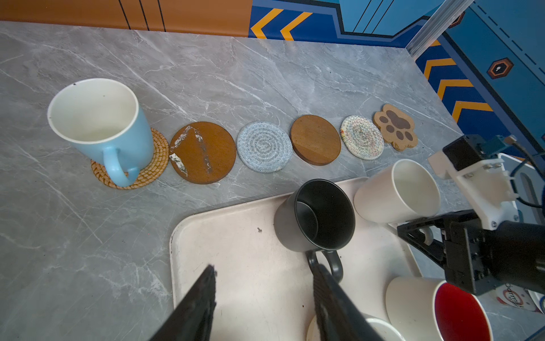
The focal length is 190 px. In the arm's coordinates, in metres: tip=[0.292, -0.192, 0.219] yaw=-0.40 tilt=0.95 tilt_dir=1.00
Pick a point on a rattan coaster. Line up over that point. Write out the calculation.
Rattan coaster: pixel (153, 169)
Where the gripper would land: (230, 273)
Gap right in the image ~ -0.130 m
Gap up in the image ~ 0.136 m
Image right, in the arm's axes = (cos(yaw), sin(yaw)) = (cos(-0.40), sin(-0.40)) = (0.921, -0.389)
Image up, in the arm's axes = (-sin(yaw), cos(yaw)) = (0.389, 0.921)
Move = gap right * image right + gap up * image up = -0.130 * (0.921, -0.389) + 0.136 * (0.389, 0.921) = (-0.067, 0.176) m
New position = tip + move = (0.292, -0.192) + (-0.067, 0.176) = (0.225, -0.016) m
Distance to move = sqrt((-0.067)**2 + 0.176**2) = 0.188 m
Lined up already (within 0.02 m)? 0.188 >= 0.02, so no
